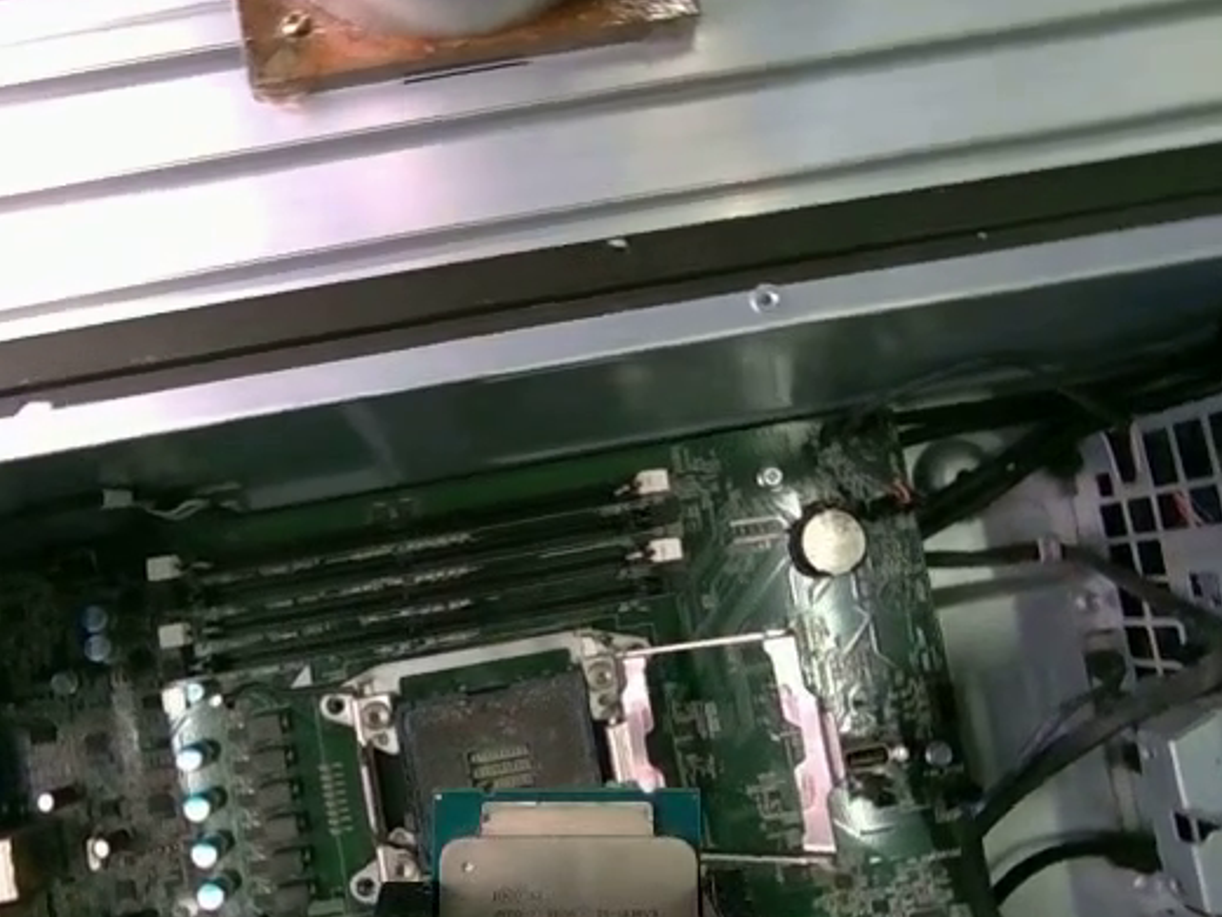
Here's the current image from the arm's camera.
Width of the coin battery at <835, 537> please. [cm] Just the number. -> 2.4
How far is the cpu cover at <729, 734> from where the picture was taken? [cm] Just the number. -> 28.9
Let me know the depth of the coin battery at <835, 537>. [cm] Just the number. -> 28.9
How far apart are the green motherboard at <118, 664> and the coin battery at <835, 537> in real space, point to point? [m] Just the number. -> 0.225
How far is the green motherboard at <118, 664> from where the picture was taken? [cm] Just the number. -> 28.8
